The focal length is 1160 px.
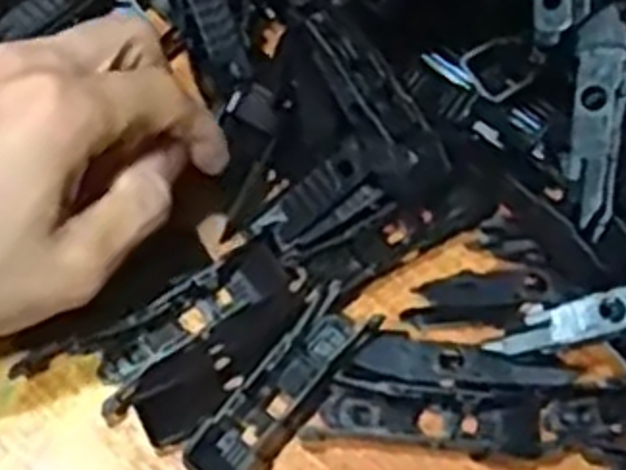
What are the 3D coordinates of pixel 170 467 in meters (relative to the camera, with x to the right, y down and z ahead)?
(-0.041, 0.067, 0.336)

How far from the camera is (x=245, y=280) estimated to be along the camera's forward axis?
1.180 ft

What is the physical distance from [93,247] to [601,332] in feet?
0.49

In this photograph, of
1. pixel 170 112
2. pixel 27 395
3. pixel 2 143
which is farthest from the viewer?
pixel 27 395

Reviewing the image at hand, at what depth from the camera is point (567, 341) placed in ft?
1.13

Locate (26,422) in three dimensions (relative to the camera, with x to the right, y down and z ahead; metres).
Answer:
(-0.084, 0.055, 0.338)

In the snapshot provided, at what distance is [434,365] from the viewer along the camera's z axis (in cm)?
34.3

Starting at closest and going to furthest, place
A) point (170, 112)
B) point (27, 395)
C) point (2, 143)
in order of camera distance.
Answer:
point (2, 143)
point (170, 112)
point (27, 395)

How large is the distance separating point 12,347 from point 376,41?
0.478 feet

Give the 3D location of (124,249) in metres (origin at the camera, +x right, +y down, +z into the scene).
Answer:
(-0.050, 0.004, 0.303)

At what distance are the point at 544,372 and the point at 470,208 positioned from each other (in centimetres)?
5.8

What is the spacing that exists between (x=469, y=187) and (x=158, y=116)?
110 millimetres

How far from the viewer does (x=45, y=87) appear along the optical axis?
28.0cm

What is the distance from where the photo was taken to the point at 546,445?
0.35 meters

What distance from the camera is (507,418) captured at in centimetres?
35.1

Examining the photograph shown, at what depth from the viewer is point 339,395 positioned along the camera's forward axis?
13.67 inches

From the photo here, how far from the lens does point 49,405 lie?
1.119 feet

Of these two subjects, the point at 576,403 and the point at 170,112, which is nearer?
the point at 170,112

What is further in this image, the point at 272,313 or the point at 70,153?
the point at 272,313

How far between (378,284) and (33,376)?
0.360 ft

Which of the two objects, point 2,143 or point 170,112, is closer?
point 2,143

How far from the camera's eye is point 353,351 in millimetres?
339

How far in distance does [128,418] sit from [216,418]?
1.11 inches
